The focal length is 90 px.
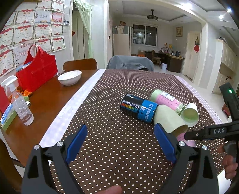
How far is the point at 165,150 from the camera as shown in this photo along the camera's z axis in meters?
0.08

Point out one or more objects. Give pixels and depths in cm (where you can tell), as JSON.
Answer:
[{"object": "white bowl", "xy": [69, 77]}, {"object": "pink jar", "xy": [165, 101], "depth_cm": 28.9}, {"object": "pale green cup", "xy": [168, 119], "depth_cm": 20.1}, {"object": "brown polka-dot tablecloth", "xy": [104, 119], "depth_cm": 29.2}, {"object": "blue-and-black CoolTowel canister", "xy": [138, 108], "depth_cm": 26.2}, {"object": "white paper cup", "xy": [190, 113], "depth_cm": 25.1}]

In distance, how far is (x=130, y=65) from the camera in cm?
94.5

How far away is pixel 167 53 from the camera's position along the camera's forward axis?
139.28 inches

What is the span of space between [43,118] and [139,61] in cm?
98.5

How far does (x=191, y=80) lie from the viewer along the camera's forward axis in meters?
2.73

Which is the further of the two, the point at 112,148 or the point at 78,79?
the point at 78,79

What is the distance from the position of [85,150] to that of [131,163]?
0.386 feet

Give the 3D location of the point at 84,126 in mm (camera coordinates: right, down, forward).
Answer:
(-44, 33, 104)

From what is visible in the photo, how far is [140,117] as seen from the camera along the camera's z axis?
0.869ft

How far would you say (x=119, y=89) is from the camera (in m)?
0.46

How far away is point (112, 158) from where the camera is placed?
0.18m

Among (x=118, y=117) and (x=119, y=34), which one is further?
(x=119, y=34)

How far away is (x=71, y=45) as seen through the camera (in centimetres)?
116.0

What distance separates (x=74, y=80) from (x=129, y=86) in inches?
12.95

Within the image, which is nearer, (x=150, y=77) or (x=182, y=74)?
(x=150, y=77)

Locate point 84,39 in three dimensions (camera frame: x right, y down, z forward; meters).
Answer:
(-0.892, -1.504, 1.782)

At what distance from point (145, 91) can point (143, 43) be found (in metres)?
4.92
